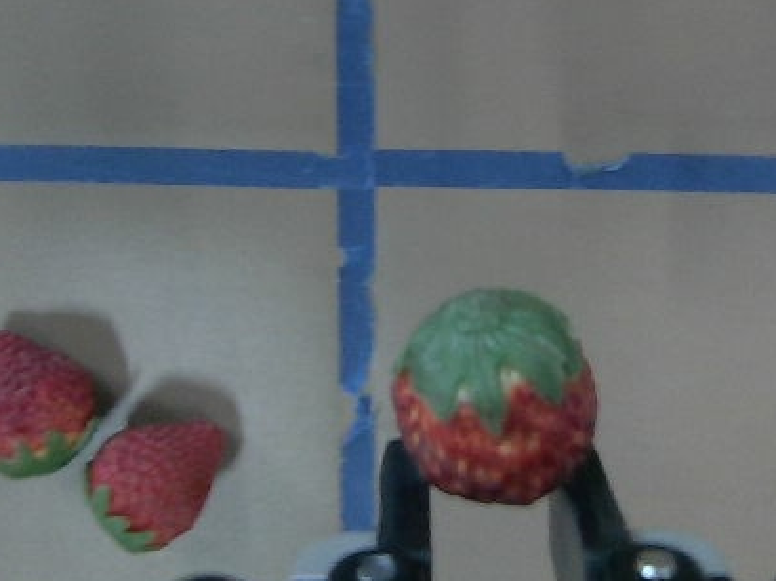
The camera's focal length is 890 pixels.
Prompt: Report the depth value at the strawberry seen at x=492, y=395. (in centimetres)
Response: Looks like 12.5 centimetres.

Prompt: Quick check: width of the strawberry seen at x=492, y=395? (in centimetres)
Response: Just about 3.0 centimetres.

